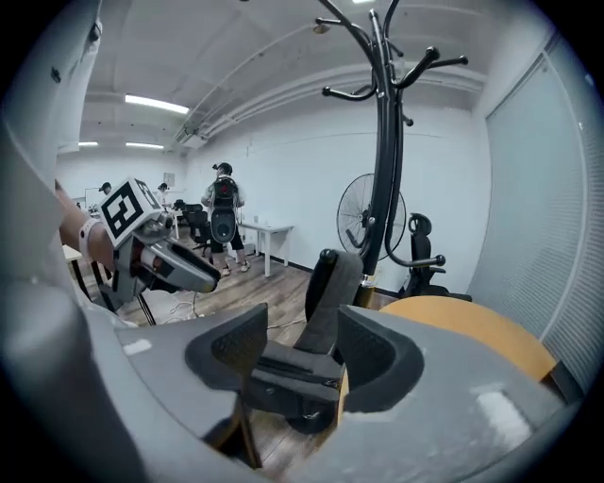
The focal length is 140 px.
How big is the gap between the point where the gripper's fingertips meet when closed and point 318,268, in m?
0.107

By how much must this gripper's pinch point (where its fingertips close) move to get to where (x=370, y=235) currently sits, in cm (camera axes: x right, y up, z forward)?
(13.1, 5.3, 13.8)

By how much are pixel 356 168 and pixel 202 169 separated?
170.31 inches

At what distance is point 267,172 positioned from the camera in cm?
234.7

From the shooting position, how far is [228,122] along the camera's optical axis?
2108 mm

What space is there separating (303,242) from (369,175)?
54.90 inches

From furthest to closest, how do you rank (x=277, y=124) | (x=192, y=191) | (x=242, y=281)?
(x=192, y=191) → (x=277, y=124) → (x=242, y=281)

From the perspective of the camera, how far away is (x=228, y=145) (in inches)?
110.97

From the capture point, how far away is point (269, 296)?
1601 millimetres

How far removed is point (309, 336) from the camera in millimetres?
212

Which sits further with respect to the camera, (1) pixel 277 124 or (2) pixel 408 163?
(1) pixel 277 124

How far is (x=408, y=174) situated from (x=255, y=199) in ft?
8.032

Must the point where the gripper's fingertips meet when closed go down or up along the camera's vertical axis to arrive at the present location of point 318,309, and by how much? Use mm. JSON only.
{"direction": "down", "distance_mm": 64}

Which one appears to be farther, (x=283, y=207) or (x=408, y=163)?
(x=283, y=207)

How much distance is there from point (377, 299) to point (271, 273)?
156.9cm

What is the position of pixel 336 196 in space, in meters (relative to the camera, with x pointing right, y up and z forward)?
(0.454, 0.514, 1.832)

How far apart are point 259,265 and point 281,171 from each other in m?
1.636

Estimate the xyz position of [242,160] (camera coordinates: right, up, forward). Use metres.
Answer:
(-1.257, 1.551, 2.639)

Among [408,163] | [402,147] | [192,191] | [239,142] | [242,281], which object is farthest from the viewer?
[192,191]

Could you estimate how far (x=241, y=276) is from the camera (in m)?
1.955

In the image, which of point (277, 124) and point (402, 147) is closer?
point (402, 147)

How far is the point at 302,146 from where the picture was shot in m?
1.952

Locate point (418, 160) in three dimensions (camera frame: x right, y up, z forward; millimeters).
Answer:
(1334, 855, 1251)

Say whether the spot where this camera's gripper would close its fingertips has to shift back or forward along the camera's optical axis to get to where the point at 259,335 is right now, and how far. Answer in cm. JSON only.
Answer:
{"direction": "back", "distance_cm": 2.5}

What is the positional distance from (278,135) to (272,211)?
4.403 ft

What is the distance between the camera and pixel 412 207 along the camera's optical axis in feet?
4.519

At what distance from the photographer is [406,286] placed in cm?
103.0
